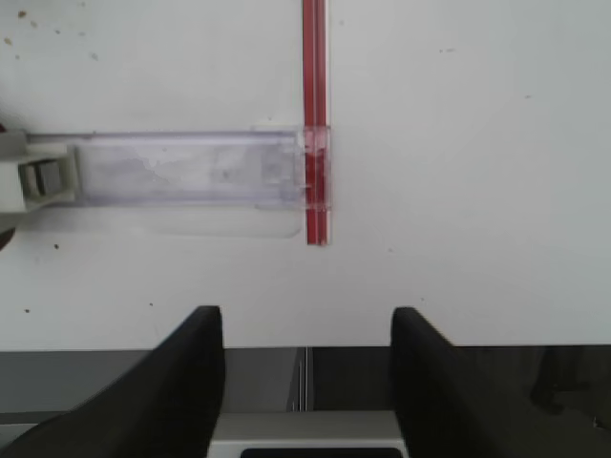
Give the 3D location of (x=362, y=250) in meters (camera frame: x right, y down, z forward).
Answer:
(0.027, 0.018, 0.232)

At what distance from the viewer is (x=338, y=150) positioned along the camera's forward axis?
0.22m

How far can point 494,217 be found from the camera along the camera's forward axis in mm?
228

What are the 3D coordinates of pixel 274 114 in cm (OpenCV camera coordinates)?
(-1.5, -4.6, 21.4)

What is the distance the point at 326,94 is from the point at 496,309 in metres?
0.14

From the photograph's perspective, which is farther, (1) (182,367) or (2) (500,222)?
(2) (500,222)

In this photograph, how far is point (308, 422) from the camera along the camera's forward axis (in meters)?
0.26

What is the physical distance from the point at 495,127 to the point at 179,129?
0.479 feet

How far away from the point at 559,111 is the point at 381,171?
8.5cm

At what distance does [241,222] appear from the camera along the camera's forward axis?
0.23 m

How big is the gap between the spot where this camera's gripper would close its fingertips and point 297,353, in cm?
13.8

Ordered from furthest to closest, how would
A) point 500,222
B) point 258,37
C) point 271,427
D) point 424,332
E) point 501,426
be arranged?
point 271,427, point 500,222, point 258,37, point 424,332, point 501,426

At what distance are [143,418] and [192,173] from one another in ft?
0.53

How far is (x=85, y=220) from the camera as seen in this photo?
0.748 feet

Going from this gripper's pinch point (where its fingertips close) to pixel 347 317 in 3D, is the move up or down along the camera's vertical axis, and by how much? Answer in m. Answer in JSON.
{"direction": "down", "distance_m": 0.020}

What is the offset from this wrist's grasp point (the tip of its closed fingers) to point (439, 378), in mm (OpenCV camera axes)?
(24, -4, -35)

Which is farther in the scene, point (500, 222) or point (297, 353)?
point (297, 353)

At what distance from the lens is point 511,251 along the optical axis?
9.15 inches

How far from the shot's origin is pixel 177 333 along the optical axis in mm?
101

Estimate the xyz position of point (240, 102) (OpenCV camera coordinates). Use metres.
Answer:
(-0.031, -0.051, 0.213)

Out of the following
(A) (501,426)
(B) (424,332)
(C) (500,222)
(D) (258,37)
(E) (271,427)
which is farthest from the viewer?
(E) (271,427)

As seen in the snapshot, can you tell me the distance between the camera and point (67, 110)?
8.42 inches

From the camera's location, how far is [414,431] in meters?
0.10

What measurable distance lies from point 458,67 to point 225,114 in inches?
4.22

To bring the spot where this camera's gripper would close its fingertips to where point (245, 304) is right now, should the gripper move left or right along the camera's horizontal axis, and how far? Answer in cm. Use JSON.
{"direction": "left", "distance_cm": 3.2}

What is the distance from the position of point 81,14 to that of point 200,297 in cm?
14.0

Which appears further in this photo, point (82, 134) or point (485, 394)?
point (82, 134)
